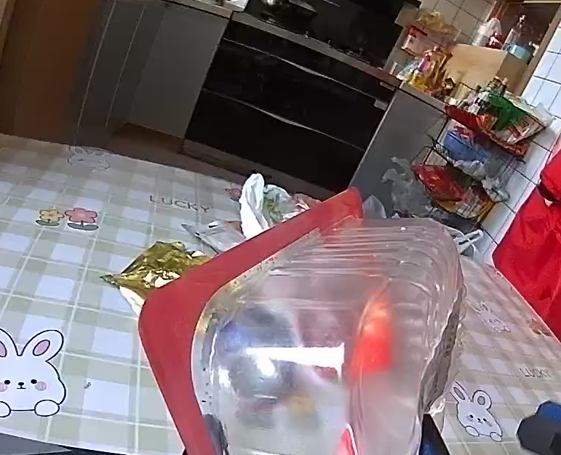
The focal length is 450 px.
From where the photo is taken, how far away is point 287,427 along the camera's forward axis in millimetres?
103

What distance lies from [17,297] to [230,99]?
2.019 meters

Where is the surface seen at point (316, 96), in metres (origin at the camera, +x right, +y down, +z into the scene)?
(0.173, -0.682, 2.242)

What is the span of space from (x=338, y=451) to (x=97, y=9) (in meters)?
1.208

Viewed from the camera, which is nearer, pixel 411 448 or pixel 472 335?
pixel 411 448

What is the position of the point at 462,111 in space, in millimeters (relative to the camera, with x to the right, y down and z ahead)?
(770, -529, 1794)

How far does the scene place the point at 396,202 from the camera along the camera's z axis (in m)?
2.001

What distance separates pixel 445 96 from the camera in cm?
232.9

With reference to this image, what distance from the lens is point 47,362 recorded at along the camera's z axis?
0.314m

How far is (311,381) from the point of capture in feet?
0.335

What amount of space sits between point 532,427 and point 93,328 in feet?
1.140

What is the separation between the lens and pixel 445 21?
247.2 cm

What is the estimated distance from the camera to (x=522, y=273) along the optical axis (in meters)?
1.204

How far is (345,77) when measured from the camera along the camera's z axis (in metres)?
2.196

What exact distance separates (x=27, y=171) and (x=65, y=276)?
0.260 meters

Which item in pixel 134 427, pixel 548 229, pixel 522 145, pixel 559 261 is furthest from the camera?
pixel 522 145

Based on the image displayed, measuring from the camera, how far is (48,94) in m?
0.953

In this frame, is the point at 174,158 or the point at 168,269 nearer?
the point at 168,269

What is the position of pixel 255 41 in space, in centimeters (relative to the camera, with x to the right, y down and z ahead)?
(-13.7, -94.1, 211.2)

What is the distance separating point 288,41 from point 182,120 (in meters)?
0.674

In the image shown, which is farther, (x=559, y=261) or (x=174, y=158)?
(x=174, y=158)

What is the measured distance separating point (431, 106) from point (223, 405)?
2325 millimetres

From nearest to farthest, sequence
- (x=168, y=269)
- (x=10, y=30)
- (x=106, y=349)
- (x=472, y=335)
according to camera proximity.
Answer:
(x=106, y=349)
(x=168, y=269)
(x=472, y=335)
(x=10, y=30)
